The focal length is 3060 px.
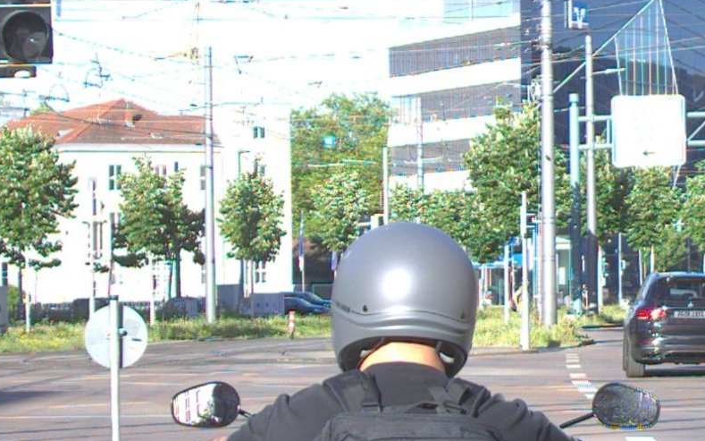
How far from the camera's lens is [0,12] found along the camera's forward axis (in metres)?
13.8

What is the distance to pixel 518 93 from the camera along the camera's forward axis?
72.2 meters

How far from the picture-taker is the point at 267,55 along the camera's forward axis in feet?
175

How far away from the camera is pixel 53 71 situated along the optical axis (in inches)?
550

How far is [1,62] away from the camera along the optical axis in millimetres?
13754

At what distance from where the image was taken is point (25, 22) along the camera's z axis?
46.0 ft
